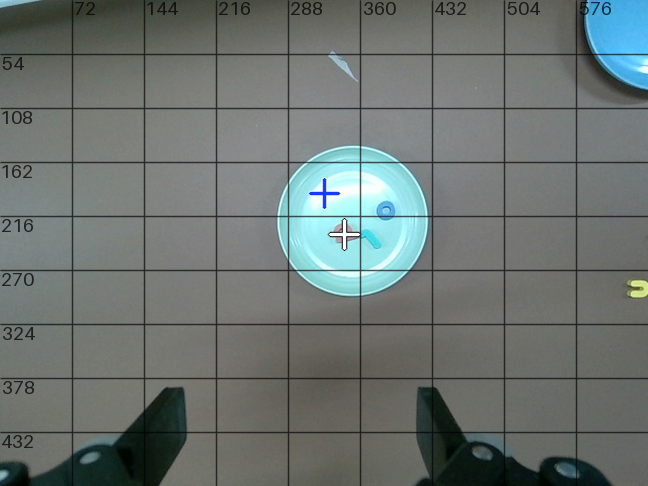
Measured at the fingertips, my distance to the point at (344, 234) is 384 millimetres.
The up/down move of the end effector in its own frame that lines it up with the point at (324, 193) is 102 millimetres up.
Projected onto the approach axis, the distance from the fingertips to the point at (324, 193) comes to 382 millimetres.
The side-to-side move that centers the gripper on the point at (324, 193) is 6 millimetres right.
